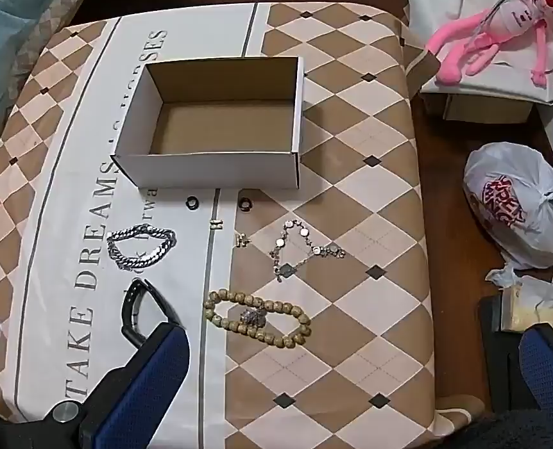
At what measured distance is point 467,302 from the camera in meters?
0.760

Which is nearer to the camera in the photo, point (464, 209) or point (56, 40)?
point (56, 40)

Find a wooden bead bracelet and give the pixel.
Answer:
(258, 319)

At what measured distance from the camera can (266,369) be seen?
1.117 ft

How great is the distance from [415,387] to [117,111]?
463 mm

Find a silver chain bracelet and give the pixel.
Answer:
(140,246)

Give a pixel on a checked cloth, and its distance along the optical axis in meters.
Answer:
(358,290), 0.359 meters

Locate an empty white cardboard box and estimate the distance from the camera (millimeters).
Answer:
(209,166), 367 millimeters

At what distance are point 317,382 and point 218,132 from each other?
0.281 metres

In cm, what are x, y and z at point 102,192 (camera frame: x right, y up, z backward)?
(-20.2, 3.5, -42.3)

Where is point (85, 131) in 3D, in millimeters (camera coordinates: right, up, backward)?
(-251, 115, -460)

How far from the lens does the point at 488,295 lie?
0.757 m

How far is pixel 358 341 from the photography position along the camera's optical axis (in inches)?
13.45

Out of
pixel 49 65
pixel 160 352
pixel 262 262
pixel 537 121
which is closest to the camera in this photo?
pixel 160 352

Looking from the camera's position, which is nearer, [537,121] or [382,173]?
[382,173]

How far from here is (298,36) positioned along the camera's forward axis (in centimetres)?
48.8

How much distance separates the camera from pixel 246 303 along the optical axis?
0.359 metres

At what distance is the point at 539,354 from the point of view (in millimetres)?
83

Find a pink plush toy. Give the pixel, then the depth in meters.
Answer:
(505, 34), 0.742 meters

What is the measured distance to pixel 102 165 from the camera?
43.7 cm

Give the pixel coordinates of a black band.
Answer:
(145, 305)

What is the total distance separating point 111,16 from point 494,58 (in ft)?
4.197

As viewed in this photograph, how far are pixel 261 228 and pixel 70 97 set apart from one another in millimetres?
349
